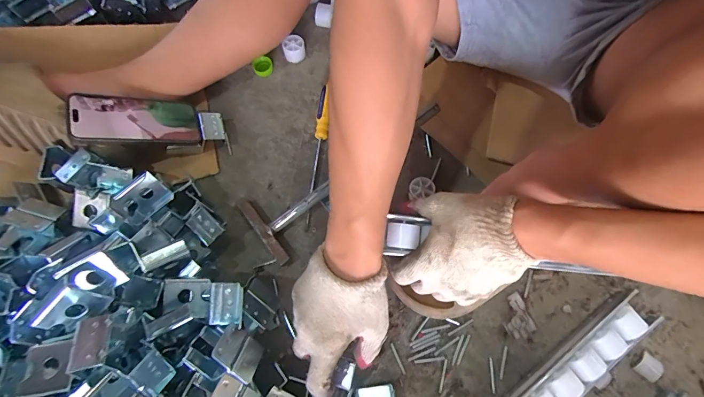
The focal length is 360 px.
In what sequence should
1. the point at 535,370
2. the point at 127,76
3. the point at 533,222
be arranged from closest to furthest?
1. the point at 533,222
2. the point at 535,370
3. the point at 127,76

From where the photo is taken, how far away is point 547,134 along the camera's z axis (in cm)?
50.4

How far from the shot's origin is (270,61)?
0.576 metres

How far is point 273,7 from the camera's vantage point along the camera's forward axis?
49.6cm

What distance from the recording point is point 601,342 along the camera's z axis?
1.332 ft

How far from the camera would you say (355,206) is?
316 millimetres

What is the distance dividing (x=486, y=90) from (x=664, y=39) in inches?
11.97

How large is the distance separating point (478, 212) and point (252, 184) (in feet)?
1.054

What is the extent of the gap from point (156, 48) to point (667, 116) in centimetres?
57.5

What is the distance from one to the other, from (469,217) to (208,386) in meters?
0.319

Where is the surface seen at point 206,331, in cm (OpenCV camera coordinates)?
(-15.8, 14.4, 38.8)

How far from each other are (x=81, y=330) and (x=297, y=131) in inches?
13.87

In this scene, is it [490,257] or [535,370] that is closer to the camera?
[490,257]

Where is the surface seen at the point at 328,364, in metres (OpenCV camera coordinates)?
(-0.023, 0.161, 0.346)

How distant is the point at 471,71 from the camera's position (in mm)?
537

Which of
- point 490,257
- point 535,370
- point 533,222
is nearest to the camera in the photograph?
point 533,222

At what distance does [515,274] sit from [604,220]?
10.1 cm

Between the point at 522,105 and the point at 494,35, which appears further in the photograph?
the point at 522,105

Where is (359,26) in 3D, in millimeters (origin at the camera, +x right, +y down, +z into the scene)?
(6, -125, 260)

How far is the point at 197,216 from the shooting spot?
0.452 meters

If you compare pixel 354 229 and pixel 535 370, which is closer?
pixel 354 229

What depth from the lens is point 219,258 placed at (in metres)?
0.479

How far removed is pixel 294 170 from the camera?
1.705 ft
